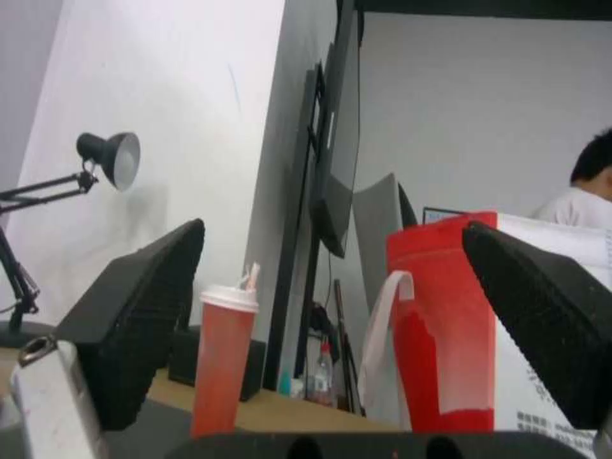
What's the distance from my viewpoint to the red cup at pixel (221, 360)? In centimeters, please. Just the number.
42.4
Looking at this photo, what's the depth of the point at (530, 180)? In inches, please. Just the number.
100.5
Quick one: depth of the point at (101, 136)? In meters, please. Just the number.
1.039
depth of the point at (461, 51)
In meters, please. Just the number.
2.843
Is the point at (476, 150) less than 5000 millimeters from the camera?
Yes.
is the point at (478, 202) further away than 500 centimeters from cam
No.
